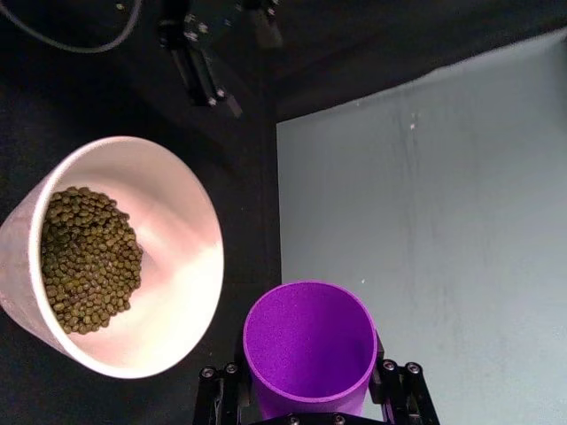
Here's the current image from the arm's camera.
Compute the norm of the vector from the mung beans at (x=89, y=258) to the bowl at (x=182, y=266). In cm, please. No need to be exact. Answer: approx 6 centimeters
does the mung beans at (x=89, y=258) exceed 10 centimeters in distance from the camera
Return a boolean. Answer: true
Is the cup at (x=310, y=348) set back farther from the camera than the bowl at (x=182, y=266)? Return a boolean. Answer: false
